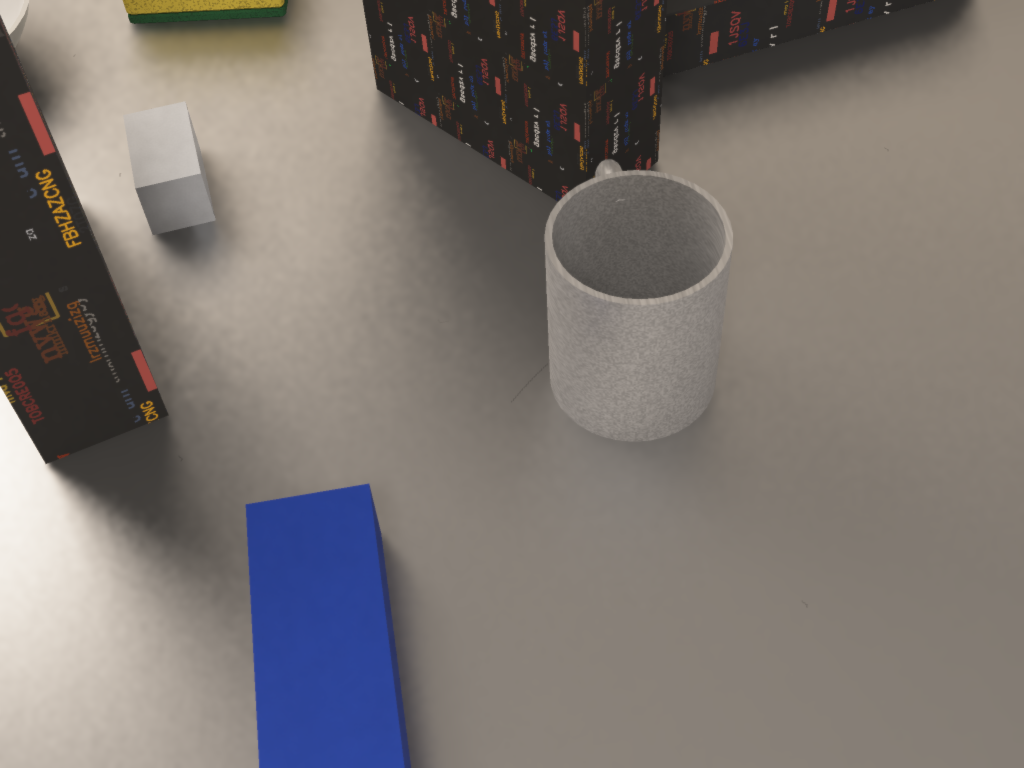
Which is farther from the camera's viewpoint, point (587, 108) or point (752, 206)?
point (752, 206)

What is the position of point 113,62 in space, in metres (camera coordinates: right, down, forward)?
(-0.236, -0.190, 0.763)

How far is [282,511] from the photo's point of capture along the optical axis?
1.697 feet

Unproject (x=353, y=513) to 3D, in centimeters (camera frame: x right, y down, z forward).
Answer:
(-6.3, 5.2, 51.5)

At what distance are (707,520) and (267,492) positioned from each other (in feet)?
0.632

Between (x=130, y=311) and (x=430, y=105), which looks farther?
(x=430, y=105)

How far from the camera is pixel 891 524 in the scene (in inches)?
21.43

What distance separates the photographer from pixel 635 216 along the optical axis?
0.569 m

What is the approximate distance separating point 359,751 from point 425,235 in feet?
0.962

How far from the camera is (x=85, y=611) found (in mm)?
537

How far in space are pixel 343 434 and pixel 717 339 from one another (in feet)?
0.569

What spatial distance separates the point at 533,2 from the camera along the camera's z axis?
586 millimetres

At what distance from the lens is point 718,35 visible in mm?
722

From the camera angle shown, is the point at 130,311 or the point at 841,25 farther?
the point at 841,25

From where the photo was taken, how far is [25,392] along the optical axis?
1.795 feet

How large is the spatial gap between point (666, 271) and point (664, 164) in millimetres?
117

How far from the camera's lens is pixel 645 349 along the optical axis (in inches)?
20.71
